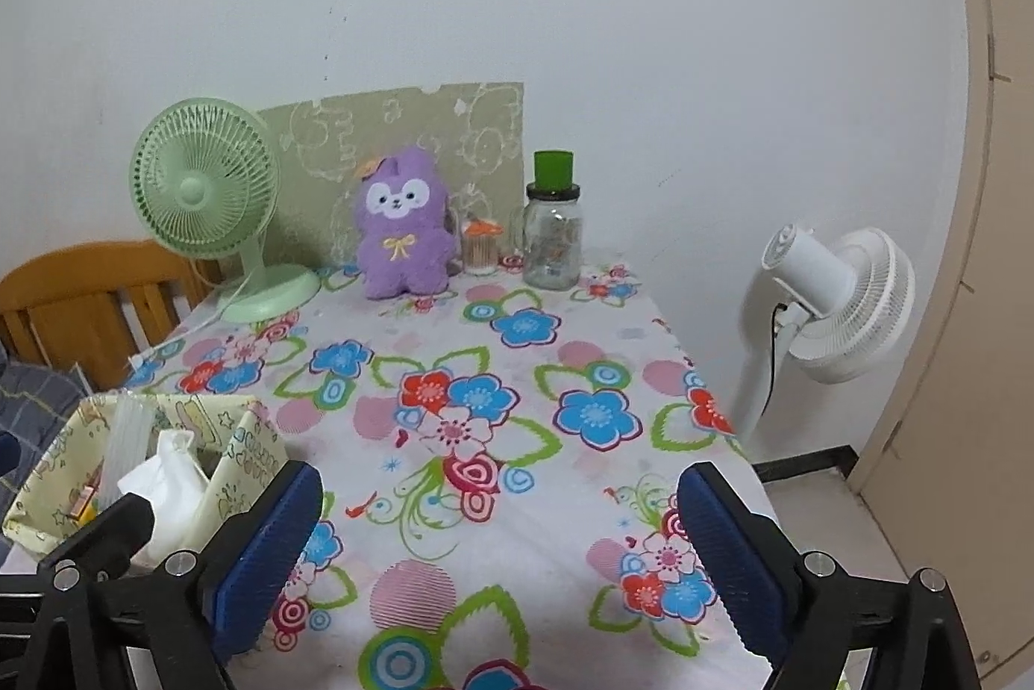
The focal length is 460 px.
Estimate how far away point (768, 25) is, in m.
0.55
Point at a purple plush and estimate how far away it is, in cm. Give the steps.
Position in the image: (402, 227)
Opposite edges: (356, 225), (446, 220)
Apparent size = √((446 - 356)² + (225 - 220)²) = 90 px
Physical size ≈ 13.1 cm
Depth = focal length × physical size / apparent size = 460 × 13.1 / 90 = 67.0 cm
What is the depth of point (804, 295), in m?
0.63
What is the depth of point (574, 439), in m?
0.39
